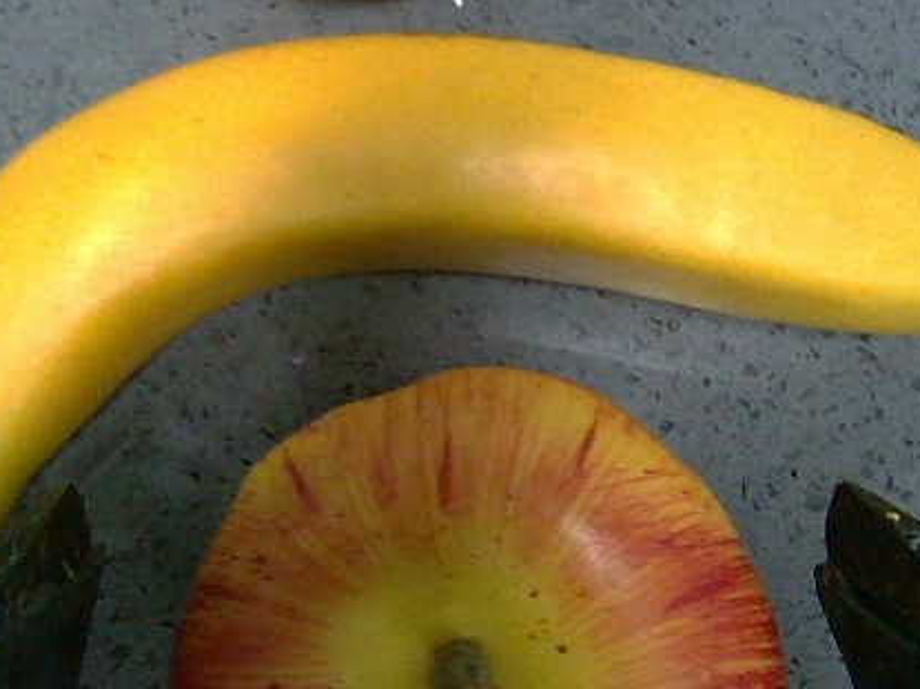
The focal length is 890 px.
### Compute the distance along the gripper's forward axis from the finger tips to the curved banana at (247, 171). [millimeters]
Roughly 53 mm.

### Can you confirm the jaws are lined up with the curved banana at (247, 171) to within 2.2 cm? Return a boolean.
False

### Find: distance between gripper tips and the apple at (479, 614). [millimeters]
The apple at (479, 614) is 16 mm away.

